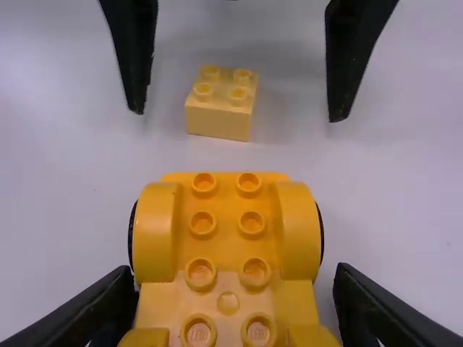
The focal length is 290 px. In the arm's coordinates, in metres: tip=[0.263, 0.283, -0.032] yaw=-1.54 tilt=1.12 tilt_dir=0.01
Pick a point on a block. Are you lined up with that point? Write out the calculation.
Block: at (221, 108)
Spot straight below the gripper: (234, 280)
Gap right in the image ~ -0.007 m
Gap up in the image ~ 0.076 m
Image right, in the arm's axes = (cos(yaw), sin(yaw)) = (cos(-1.54), sin(-1.54)) = (0.031, -1.000)
Image up, in the arm's axes = (-sin(yaw), cos(yaw)) = (1.000, 0.031)
Move = gap right * image right + gap up * image up = -0.007 * (0.031, -1.000) + 0.076 * (1.000, 0.031) = (0.076, 0.009) m
Goal = tip + move = (0.263, 0.283) + (0.076, 0.009) = (0.339, 0.292) m
Distance to move = sqrt(0.076**2 + 0.009**2) = 0.077 m
Lined up (within 0.02 m)? 0.077 >= 0.02, so no
